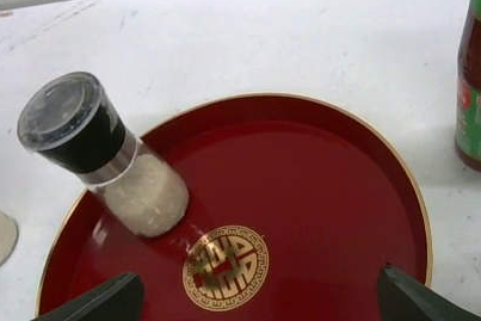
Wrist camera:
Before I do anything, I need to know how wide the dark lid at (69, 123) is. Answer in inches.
2.2 in
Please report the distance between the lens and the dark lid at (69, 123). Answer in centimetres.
28.5 cm
